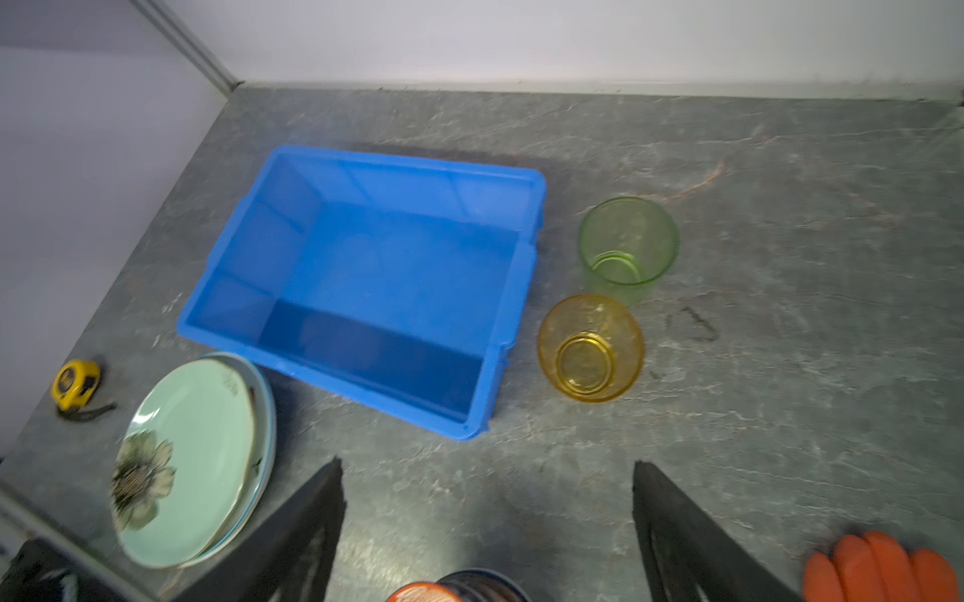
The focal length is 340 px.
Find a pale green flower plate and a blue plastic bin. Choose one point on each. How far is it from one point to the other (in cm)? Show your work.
Pale green flower plate: at (186, 448), depth ≈ 40.2 cm
Blue plastic bin: at (366, 279), depth ≈ 44.7 cm
Difference in the image plane ≈ 27.5 cm
Depth difference = 44.7 - 40.2 = 4.5 cm
Distance = √(difference in the image plane² + depth difference²) = √(27.5² + 4.5²) = 27.9 cm
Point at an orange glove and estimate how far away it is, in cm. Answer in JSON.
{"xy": [871, 571], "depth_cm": 24.5}
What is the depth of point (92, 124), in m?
0.568
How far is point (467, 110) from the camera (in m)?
0.525
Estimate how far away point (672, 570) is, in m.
0.078
